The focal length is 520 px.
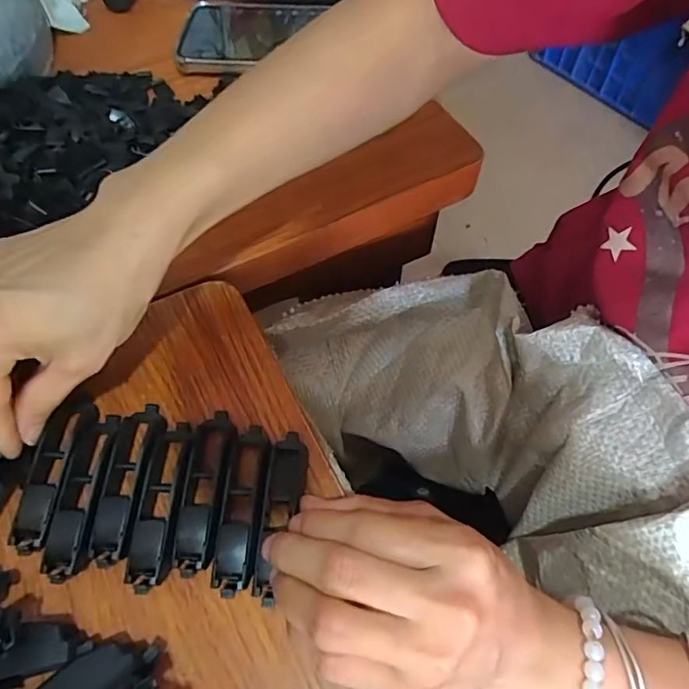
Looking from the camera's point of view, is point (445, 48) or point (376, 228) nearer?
point (445, 48)

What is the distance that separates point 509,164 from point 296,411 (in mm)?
856

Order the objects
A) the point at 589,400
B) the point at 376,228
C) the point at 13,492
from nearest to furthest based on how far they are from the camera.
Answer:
1. the point at 13,492
2. the point at 589,400
3. the point at 376,228

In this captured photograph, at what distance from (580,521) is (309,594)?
0.736 feet

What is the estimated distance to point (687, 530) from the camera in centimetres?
25.9

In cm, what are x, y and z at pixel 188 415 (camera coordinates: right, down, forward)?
(-8.2, 3.7, 27.3)

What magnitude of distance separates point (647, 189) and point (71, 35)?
460 mm

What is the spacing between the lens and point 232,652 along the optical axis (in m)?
0.223

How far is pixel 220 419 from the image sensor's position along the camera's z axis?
0.267 m

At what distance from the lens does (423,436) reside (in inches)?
16.83

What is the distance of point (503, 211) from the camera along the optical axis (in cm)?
103.6

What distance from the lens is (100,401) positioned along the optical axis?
0.275 meters

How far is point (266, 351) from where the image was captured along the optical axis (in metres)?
0.291

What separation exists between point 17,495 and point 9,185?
0.179m

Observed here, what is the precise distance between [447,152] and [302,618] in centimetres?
30.8

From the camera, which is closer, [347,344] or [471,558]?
[471,558]

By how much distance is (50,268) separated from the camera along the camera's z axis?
0.209m

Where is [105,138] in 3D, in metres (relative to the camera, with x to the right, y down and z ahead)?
(-0.162, -0.140, 0.353)

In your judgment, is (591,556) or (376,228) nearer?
(591,556)

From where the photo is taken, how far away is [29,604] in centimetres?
23.0

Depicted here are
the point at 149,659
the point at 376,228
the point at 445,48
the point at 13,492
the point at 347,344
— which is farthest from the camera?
the point at 347,344

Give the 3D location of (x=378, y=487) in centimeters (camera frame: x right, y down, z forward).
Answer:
(4.4, 18.6, 67.7)

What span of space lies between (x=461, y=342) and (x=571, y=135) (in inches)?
30.15
